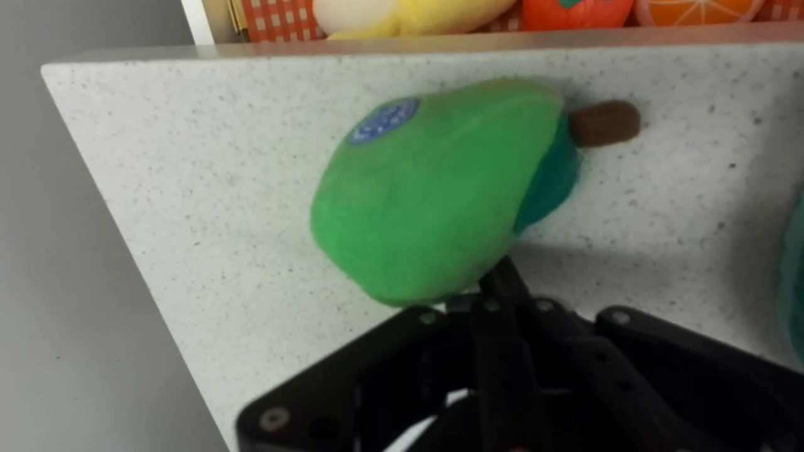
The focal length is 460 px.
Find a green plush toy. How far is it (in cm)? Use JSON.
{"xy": [450, 171], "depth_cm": 12.6}
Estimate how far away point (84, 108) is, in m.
0.212
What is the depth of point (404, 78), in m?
0.155
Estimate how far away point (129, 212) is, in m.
0.244
